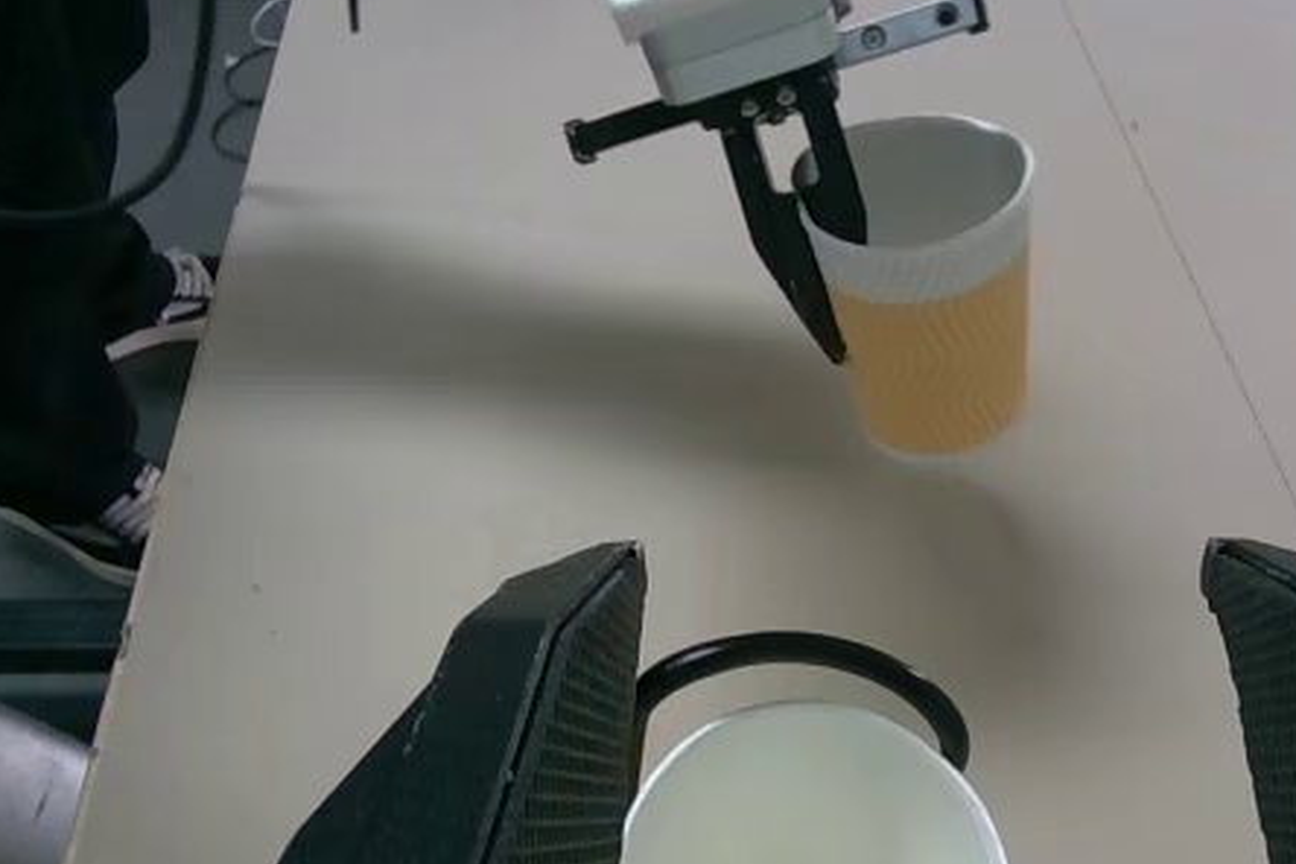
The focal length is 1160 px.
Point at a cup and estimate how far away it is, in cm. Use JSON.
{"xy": [929, 299], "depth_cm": 31.9}
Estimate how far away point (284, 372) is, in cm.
38.7
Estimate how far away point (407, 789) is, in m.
0.067
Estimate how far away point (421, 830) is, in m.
0.064
